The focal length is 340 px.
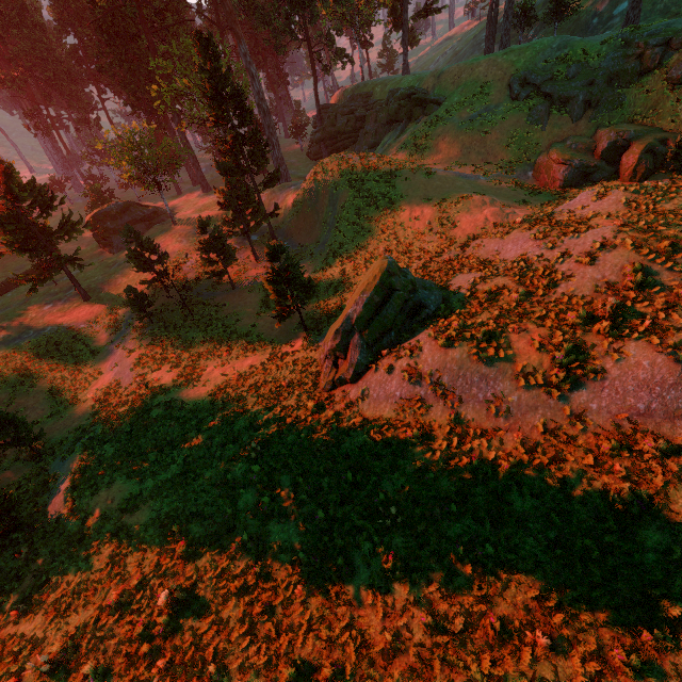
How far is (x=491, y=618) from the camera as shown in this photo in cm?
654

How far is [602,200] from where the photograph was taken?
1589 centimetres

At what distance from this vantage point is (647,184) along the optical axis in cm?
1513

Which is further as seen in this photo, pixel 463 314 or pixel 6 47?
pixel 6 47

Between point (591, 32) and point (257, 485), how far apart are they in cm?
5446

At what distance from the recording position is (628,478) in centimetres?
764

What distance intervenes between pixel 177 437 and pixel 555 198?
27063 mm

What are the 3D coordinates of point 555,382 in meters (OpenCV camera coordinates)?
(5.97, 1.14, 9.48)

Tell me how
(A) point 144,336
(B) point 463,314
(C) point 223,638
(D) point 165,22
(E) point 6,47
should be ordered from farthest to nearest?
(E) point 6,47 → (D) point 165,22 → (A) point 144,336 → (B) point 463,314 → (C) point 223,638

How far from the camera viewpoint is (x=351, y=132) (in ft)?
144

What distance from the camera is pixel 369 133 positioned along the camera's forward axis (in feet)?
139

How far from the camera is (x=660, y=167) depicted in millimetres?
20781

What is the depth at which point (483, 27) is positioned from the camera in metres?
56.4

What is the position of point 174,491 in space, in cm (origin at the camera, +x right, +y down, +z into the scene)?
(-653, 591, 1336)

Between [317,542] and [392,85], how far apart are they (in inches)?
1913

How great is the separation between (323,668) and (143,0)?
58.2 metres

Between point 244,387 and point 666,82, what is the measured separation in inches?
1318

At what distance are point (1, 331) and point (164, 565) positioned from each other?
3289cm

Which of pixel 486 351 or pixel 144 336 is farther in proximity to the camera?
pixel 144 336

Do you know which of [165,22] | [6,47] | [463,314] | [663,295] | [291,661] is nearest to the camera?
[291,661]

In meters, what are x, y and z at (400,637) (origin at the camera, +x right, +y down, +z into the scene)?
(1.22, 6.10, 7.01)

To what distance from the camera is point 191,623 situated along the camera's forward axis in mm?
9039

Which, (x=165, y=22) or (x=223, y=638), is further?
(x=165, y=22)
